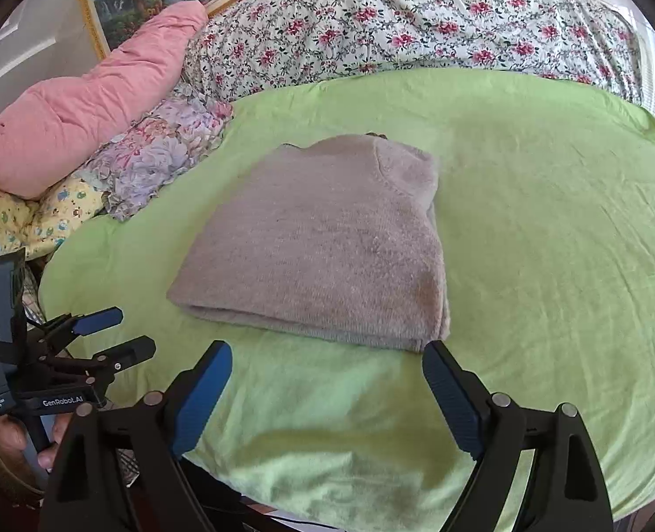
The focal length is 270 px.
Which of point (400, 280) and point (267, 196) is at the front, depth-wise?
point (400, 280)

Does point (399, 80) appear closer to the camera than point (144, 291) in this picture? True or false?
false

Does point (440, 438) sit beyond the 6 centimetres mark from the camera? True or false?
true

At what distance from the camera does point (106, 185) appear? I need it in cm. Number only.
47.8

please estimate depth for point (298, 195)
I need it in cm. Number only.
24.5

how far point (106, 185) from point (399, 80)
I need it in cm. Number only.
71.5

